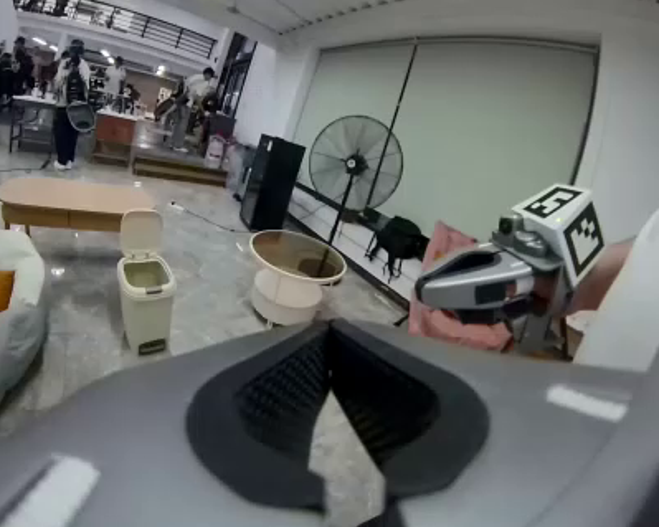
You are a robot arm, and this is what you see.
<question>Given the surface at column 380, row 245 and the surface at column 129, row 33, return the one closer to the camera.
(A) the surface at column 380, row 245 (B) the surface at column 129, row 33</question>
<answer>(A)</answer>
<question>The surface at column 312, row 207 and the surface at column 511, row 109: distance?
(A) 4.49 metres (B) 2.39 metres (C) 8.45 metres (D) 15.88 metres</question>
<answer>(B)</answer>
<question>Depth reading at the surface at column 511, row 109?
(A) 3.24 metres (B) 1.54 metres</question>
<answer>(B)</answer>
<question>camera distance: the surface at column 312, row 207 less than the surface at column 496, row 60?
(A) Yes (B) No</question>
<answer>(B)</answer>
